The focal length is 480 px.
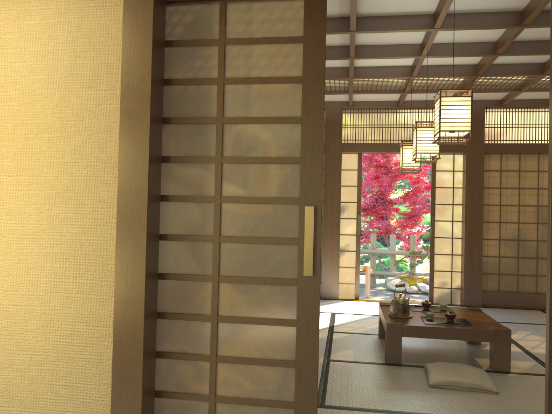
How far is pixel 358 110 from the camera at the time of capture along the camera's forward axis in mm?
7266

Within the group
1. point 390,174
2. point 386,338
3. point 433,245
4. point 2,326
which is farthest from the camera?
point 390,174

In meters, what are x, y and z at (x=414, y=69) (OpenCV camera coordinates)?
(1.55, -1.55, 5.37)

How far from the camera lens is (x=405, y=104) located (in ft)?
23.2

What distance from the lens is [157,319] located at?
7.25ft

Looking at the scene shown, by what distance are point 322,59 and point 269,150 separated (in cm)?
46

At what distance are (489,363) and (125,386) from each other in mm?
3344

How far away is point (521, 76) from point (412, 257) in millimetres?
4809

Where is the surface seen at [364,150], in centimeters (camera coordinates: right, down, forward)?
(133, -85, 715)

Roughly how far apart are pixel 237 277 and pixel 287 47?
3.47 feet

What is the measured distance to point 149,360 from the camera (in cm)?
210

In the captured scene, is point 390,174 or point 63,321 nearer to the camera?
point 63,321

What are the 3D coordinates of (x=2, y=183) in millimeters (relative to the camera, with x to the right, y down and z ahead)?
(-1257, -110, 2196)

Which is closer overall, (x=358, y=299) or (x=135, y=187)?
(x=135, y=187)

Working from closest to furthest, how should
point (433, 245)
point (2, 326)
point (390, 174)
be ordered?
point (2, 326), point (433, 245), point (390, 174)

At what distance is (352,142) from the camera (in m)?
7.26

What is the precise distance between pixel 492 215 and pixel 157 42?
242 inches

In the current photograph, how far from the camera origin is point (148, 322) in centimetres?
207

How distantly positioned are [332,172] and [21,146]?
5421mm

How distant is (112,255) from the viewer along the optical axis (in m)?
2.11

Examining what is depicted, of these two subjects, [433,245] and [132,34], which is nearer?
[132,34]

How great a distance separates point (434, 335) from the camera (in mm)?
4011

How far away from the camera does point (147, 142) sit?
6.71 ft
